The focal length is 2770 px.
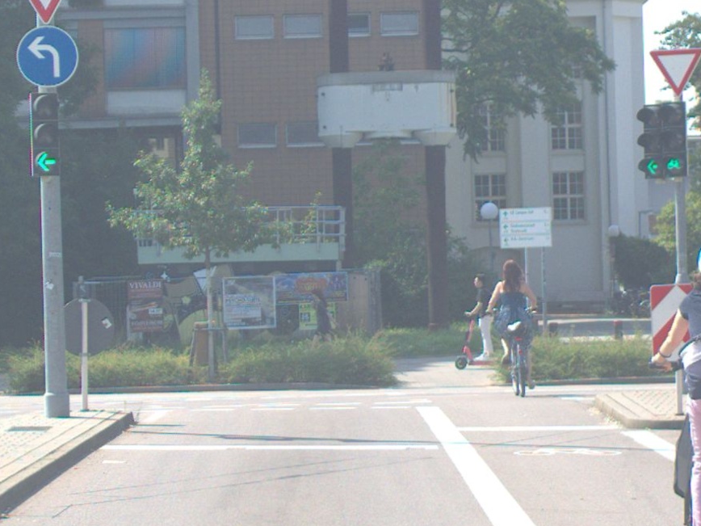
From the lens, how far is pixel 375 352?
2121 inches

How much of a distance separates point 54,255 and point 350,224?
28.3ft

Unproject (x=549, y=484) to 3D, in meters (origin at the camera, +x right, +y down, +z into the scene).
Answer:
(1.43, 1.57, 19.80)

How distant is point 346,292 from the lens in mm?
64363

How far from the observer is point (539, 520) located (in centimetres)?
1701

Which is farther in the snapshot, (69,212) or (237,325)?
(69,212)

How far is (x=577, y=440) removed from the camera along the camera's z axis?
80.5 ft

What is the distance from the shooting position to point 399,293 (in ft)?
215

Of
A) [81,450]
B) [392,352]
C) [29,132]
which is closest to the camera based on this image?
[81,450]

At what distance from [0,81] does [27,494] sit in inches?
1977

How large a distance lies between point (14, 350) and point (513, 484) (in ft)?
148

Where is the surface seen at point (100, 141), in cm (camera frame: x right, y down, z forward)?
(-681, -328, 7519)

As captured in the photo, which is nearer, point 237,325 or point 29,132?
point 237,325

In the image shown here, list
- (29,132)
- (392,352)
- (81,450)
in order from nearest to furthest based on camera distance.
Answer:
(81,450) < (392,352) < (29,132)

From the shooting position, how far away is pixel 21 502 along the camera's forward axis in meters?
17.1

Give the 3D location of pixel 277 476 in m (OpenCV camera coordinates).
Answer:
(-0.54, 1.57, 20.51)

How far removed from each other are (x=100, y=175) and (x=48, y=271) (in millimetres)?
2958

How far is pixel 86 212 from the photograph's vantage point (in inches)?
2670

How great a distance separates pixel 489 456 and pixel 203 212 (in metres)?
33.5

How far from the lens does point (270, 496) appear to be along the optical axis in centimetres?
1866

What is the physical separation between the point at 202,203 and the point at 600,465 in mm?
34479

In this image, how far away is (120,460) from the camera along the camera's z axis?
21939mm

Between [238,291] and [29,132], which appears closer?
[238,291]
